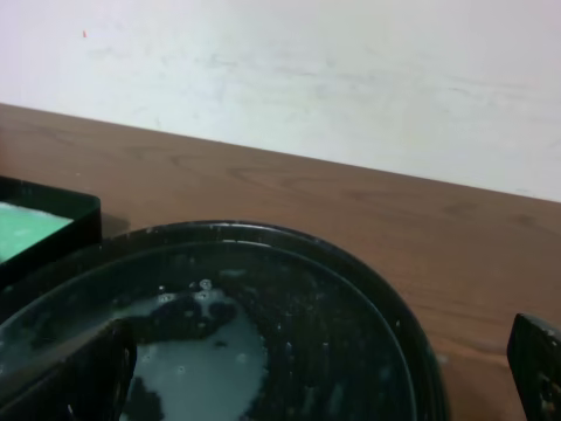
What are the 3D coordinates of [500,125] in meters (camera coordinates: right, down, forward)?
(0.307, -0.118, 0.500)

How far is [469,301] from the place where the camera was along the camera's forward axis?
34.4 centimetres

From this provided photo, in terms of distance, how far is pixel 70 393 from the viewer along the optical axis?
3.04 inches

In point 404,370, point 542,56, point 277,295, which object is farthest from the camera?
point 542,56

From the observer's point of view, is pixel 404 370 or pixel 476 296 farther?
pixel 476 296

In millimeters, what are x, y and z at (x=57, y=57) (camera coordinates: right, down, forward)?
(-437, -302, 784)

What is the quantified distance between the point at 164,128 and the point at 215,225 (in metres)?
0.402

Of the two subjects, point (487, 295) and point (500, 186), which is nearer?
point (487, 295)

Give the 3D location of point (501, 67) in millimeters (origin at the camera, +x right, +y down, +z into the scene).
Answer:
(291, -188, 470)

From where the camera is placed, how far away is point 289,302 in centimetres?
33.7

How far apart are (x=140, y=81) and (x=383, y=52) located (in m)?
0.451

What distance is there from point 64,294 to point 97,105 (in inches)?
22.03

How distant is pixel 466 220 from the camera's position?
47.0 cm

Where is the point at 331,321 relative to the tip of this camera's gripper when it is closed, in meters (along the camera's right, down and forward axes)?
(0.035, 0.058, 0.221)

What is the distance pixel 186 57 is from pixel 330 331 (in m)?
0.544

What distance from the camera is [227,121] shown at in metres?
0.684

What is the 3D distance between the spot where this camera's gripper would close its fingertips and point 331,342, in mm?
216

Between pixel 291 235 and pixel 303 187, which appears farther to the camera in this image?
pixel 303 187

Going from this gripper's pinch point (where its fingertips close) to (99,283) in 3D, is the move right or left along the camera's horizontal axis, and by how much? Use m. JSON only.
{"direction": "left", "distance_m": 0.173}

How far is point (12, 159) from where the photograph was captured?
0.626 meters

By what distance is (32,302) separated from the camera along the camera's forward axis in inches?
13.34

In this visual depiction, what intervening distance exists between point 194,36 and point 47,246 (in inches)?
16.73

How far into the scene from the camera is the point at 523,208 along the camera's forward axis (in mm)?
497

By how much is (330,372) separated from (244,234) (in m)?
0.182

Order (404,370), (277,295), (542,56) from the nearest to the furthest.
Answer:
(404,370) → (277,295) → (542,56)

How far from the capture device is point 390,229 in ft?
1.482

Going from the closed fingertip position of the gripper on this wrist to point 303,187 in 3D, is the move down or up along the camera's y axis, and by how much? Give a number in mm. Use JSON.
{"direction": "up", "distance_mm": 67}
